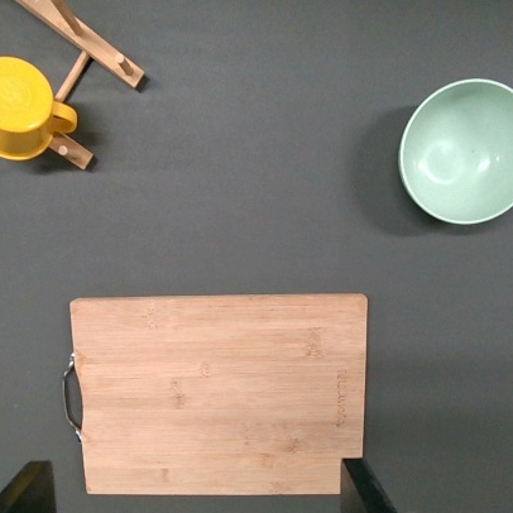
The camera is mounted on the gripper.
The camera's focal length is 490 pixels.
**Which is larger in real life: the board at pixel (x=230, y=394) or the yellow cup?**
the board

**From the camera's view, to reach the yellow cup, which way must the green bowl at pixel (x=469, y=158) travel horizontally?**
left

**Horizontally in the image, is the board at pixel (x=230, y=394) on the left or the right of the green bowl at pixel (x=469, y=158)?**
left

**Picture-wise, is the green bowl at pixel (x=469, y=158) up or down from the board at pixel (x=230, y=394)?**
up

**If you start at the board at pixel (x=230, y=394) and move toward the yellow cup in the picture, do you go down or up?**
up

